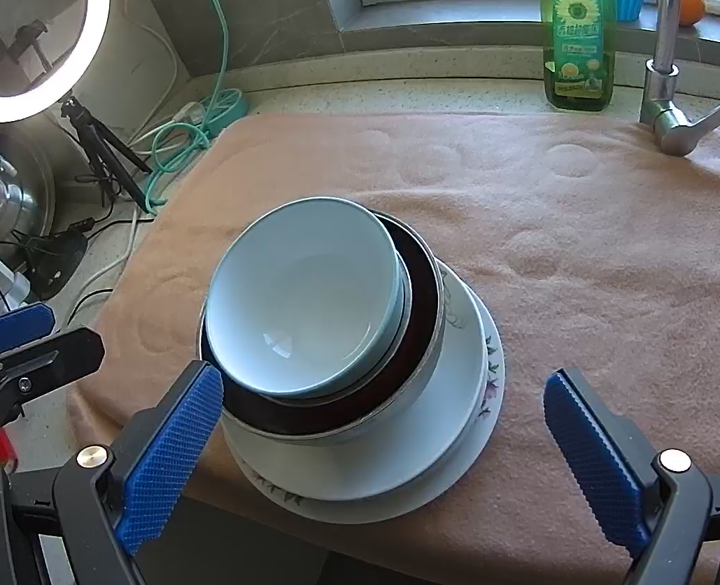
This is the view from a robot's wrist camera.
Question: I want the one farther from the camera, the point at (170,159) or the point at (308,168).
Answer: The point at (170,159)

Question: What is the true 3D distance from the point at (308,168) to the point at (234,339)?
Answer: Approximately 11.5 in

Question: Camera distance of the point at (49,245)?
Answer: Approximately 23.1 in

